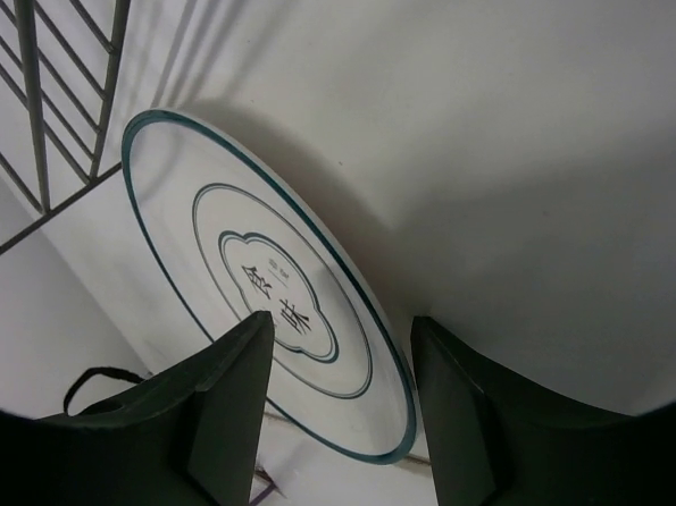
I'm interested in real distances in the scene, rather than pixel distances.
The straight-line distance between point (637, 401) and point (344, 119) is 3.8 in.
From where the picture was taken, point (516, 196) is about 3.6 in away.
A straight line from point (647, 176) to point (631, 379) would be 1.9 in long.
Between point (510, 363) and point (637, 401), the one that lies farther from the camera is point (510, 363).
